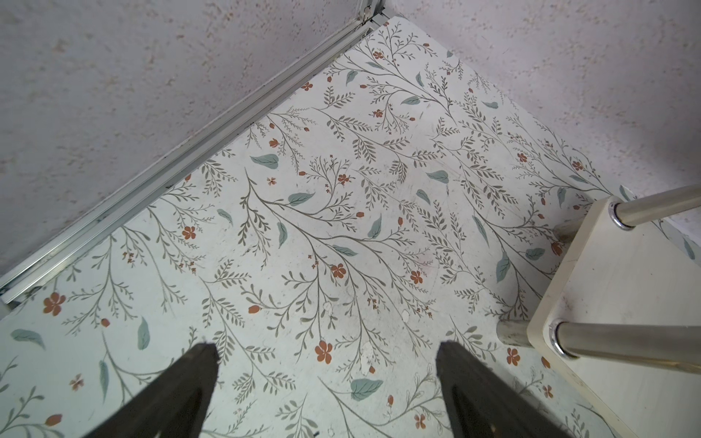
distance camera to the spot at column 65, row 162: 0.240 metres
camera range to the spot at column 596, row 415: 0.255 metres
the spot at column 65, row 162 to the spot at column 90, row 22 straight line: 0.127 metres
